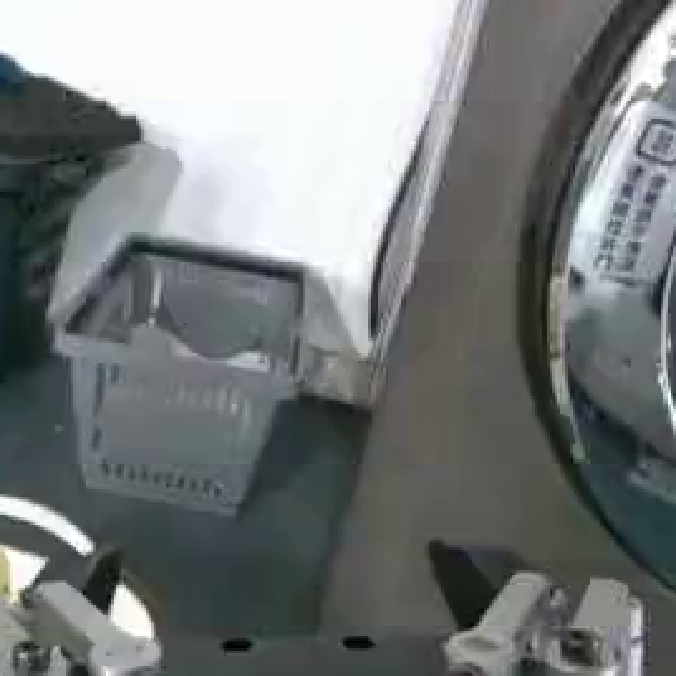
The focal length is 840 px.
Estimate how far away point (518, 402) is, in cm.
58.0
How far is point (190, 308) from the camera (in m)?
1.336
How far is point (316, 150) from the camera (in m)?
1.244
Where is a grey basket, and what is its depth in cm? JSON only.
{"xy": [150, 319], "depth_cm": 134.2}
